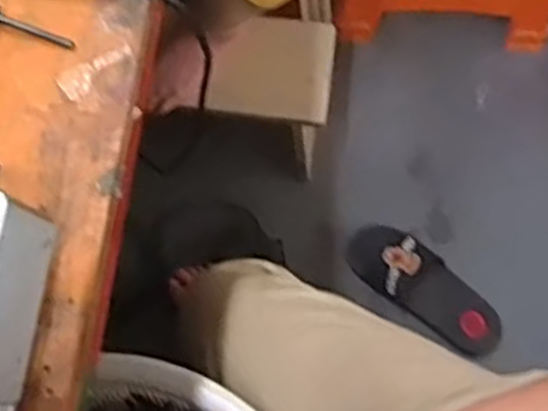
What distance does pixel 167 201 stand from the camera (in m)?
1.09

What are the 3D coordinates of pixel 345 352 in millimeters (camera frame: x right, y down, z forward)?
(48, 96, 531)

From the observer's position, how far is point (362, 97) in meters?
1.19

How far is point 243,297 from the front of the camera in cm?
59.4

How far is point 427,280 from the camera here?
1.09 m

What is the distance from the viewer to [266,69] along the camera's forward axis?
1.02m

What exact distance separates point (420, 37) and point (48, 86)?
869 millimetres

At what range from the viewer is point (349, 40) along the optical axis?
1191 mm

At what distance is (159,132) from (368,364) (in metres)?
0.64

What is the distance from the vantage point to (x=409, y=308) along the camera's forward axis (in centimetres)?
108.6

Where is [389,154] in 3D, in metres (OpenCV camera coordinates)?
(0.172, -0.077, 1.143)

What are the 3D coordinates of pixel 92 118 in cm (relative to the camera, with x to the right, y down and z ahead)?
(-9.8, -4.7, 40.9)

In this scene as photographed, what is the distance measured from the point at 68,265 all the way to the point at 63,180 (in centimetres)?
4.5

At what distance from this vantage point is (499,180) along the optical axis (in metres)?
1.22

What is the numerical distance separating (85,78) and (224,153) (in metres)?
0.70

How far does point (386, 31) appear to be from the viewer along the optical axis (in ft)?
3.93

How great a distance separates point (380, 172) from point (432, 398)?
0.66 metres

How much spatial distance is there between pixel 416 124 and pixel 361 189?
0.14 metres
